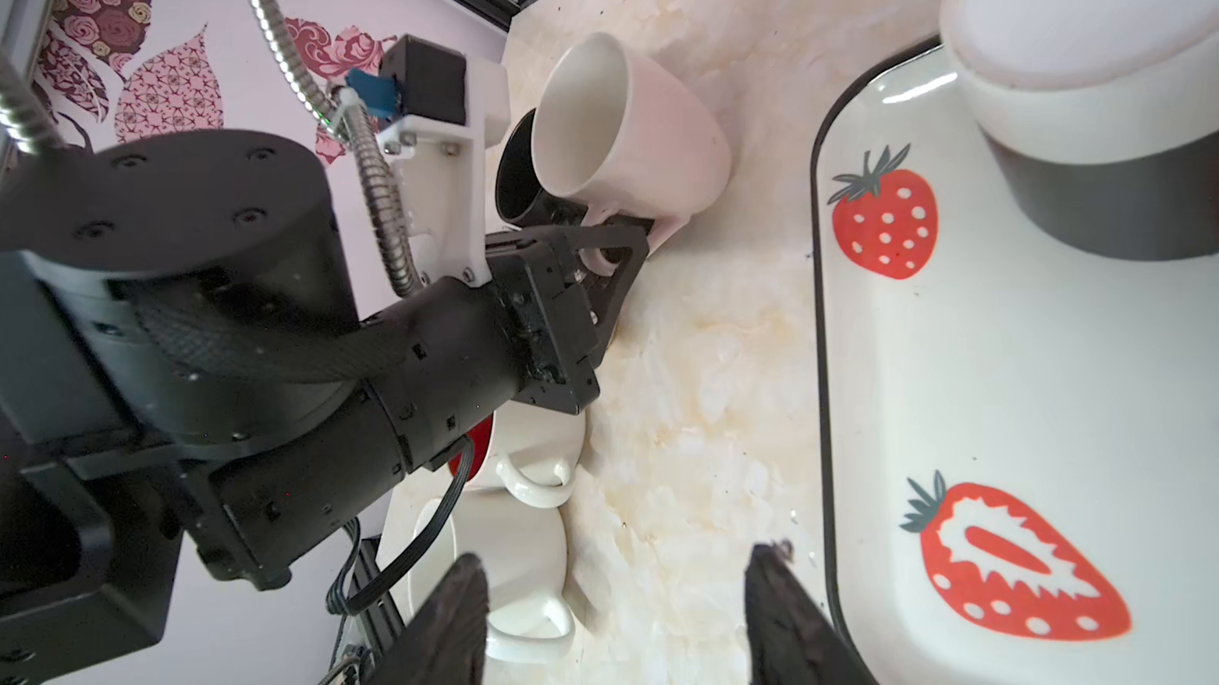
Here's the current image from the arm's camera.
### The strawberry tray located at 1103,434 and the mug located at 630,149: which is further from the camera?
The mug, I'd say.

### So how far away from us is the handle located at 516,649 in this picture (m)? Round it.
I'd estimate 0.31 meters.

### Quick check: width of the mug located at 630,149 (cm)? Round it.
It measures about 12 centimeters.

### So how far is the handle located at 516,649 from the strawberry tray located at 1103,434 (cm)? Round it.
Just about 31 centimeters.

